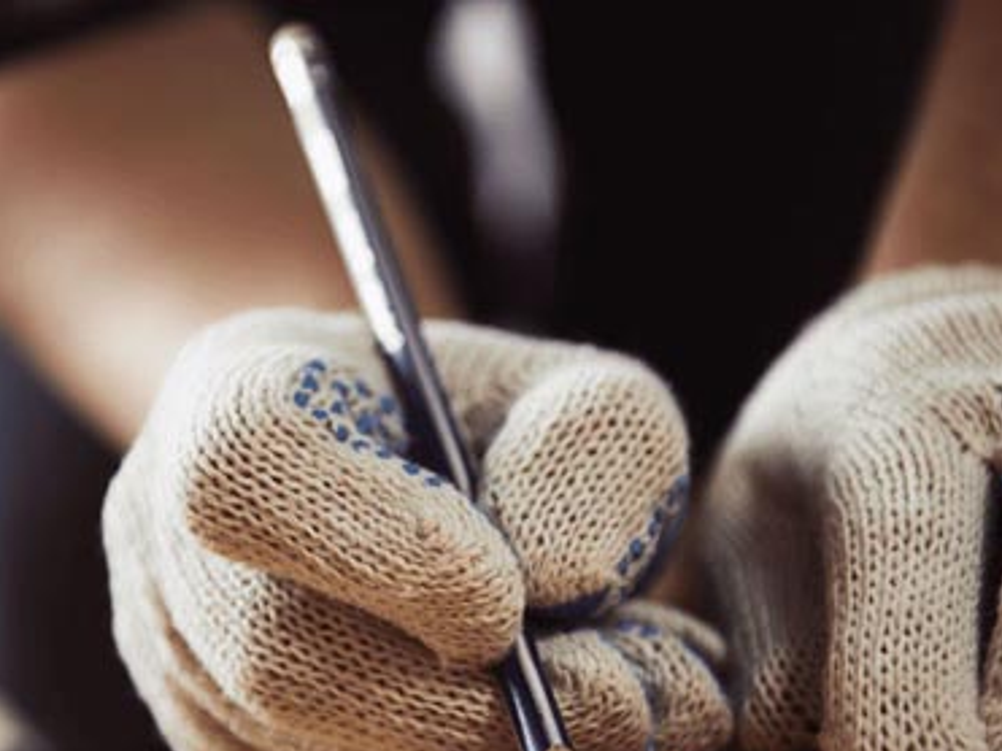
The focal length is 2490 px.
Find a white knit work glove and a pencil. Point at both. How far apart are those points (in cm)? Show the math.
White knit work glove: pixel (398, 571), depth ≈ 41.1 cm
Pencil: pixel (411, 371), depth ≈ 45.6 cm
Gap across the image ≈ 3.6 cm
Depth gap = 45.6 - 41.1 = 4.5 cm
Total distance = sqrt(gap across the image^2 + depth gap^2) = sqrt(3.6^2 + 4.5^2) = 5.8 cm
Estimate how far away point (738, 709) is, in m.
0.465
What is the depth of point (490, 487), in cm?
44.2
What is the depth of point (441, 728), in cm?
44.0
